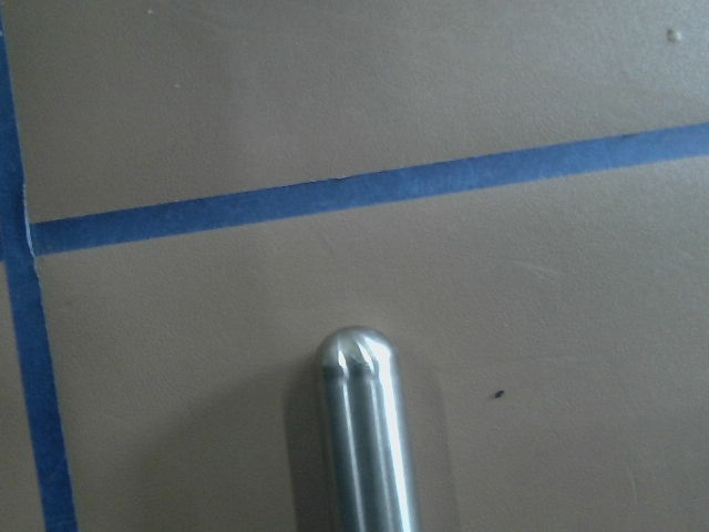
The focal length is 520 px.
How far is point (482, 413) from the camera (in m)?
0.156
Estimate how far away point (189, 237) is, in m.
0.156
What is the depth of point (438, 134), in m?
0.156
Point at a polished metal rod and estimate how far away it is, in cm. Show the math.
Location: (362, 405)
Edges: (326, 436), (405, 426)
Size in the image = √((405 - 326)² + (436 - 426)²) = 80 px
Physical size ≈ 2.3 cm
Distance from the camera = focal length · physical size / size in the image = 520 · 2.3 / 80 = 14.9 cm
